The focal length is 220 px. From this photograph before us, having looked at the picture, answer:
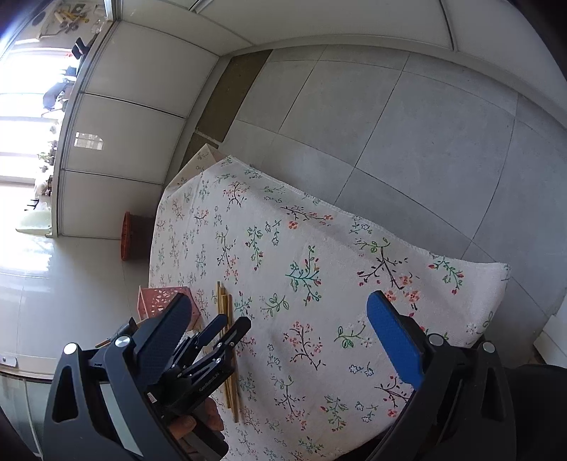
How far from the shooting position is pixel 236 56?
2.883 feet

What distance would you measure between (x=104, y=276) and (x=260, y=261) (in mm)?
1032

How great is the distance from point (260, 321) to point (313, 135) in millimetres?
476

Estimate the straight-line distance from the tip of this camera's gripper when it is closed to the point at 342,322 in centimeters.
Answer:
8.4

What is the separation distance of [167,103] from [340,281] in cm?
116.6

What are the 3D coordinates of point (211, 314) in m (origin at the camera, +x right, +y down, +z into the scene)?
(-0.111, 0.130, 0.327)

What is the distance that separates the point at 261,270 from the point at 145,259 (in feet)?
3.71

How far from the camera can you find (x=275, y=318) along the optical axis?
232 millimetres

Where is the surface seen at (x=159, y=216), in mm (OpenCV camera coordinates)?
(-313, -47, 507)

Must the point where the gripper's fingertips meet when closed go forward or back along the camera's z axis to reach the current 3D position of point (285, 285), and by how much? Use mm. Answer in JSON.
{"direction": "forward", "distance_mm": 96}

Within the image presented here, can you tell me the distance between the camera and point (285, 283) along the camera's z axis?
0.23 metres

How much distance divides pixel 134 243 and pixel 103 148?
52.6cm

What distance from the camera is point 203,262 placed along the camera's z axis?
349 millimetres

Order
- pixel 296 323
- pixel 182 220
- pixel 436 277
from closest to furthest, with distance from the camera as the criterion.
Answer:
1. pixel 436 277
2. pixel 296 323
3. pixel 182 220

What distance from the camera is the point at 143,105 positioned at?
2.572ft

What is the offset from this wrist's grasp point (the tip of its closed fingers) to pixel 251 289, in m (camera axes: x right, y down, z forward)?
(-0.036, 0.031, 0.133)

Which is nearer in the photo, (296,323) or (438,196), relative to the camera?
(296,323)

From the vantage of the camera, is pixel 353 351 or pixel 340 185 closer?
pixel 353 351

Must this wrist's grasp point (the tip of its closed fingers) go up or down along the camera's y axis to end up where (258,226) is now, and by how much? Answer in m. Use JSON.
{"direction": "up", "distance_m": 0.045}

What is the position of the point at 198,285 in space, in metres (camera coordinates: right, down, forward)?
(-0.144, 0.091, 0.361)

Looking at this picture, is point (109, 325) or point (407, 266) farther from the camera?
point (109, 325)

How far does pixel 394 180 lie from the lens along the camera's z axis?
0.39 m

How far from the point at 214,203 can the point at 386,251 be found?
262 mm

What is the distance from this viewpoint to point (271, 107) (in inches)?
25.74

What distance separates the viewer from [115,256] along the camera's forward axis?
96.3cm

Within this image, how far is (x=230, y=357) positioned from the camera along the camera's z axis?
187 mm

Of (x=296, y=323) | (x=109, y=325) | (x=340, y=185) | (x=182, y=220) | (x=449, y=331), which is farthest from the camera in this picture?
(x=109, y=325)
